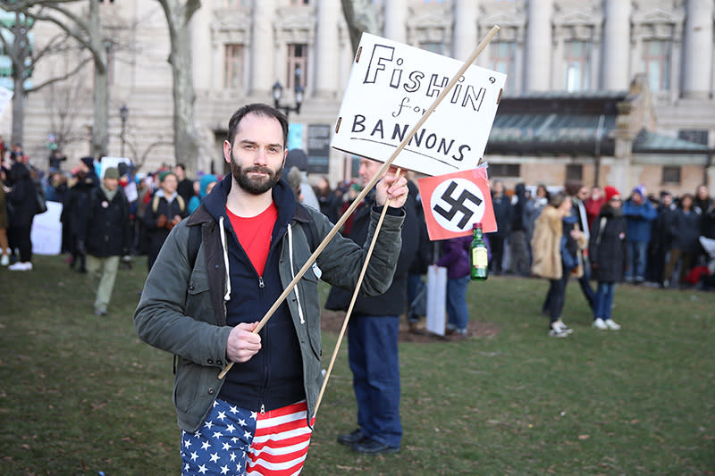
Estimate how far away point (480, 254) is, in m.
4.53
